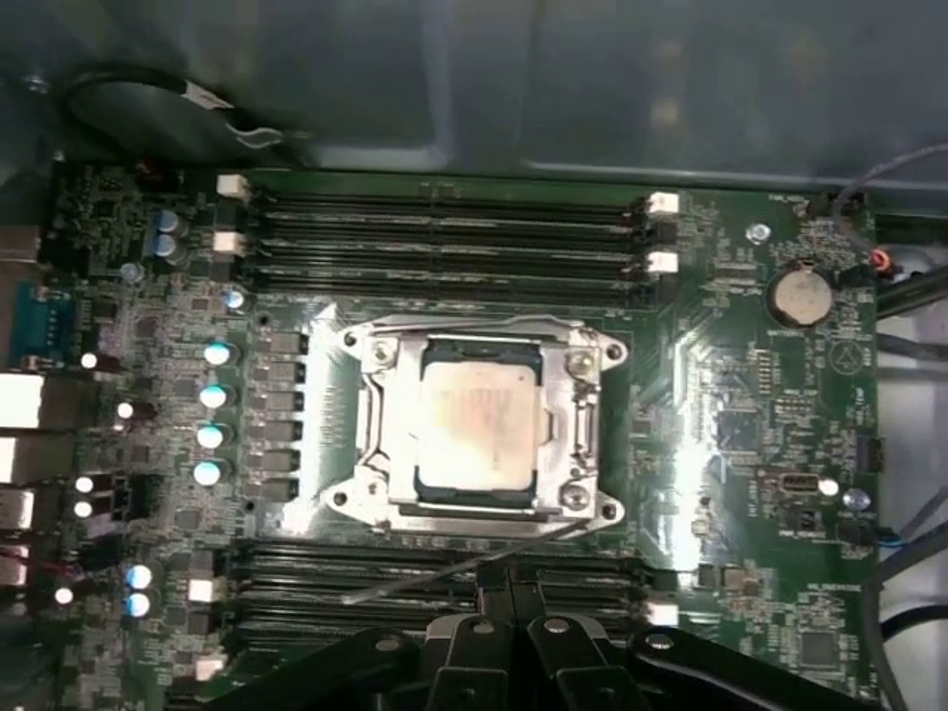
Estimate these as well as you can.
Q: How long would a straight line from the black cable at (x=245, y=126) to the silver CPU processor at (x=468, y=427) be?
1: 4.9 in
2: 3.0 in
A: 1
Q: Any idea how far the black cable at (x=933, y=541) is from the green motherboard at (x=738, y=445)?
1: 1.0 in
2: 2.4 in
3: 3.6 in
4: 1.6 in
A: 2
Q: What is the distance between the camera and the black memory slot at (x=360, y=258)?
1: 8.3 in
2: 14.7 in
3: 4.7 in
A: 1
